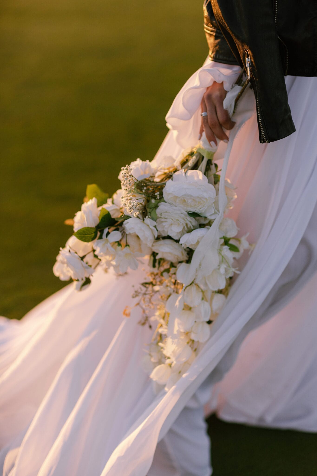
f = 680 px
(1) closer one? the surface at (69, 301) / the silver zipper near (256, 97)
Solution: Pretty sure it's the silver zipper near (256, 97).
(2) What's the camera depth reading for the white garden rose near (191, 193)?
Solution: I'd estimate 139 cm.
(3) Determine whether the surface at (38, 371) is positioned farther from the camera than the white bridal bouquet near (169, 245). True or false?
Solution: True
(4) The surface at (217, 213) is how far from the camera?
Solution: 144 cm from the camera.
